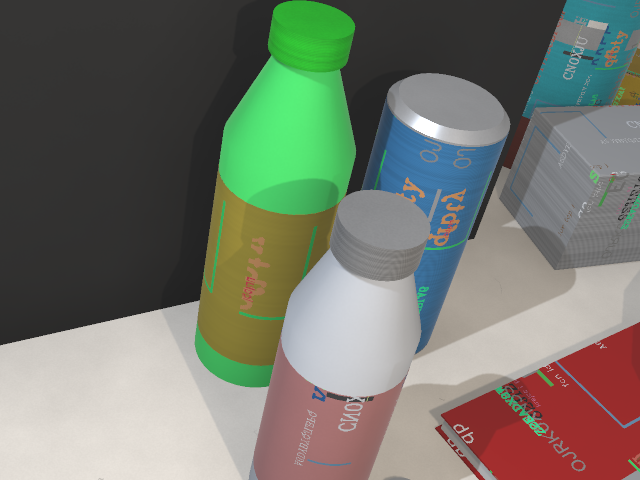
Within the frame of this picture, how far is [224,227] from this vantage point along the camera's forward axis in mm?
351

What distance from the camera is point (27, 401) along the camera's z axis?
369 mm

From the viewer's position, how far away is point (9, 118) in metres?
0.320

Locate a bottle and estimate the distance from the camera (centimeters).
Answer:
(345,345), 28.0 centimeters

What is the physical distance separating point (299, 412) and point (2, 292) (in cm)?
15.0

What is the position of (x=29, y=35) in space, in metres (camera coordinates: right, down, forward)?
(-0.101, -0.071, 0.303)

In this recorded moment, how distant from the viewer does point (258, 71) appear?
361 millimetres

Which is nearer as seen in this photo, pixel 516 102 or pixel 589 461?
pixel 589 461

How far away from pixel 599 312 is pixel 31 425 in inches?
12.05

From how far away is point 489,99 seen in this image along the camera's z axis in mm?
369

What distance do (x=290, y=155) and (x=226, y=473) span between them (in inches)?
5.37

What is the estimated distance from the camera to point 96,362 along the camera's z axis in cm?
39.2

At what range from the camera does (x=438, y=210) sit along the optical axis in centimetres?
36.5

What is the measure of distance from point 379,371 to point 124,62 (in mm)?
150

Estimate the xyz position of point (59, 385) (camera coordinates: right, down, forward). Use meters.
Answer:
(-0.113, 0.063, 0.379)

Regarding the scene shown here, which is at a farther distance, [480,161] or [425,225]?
[480,161]

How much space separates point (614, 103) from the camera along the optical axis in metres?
0.629
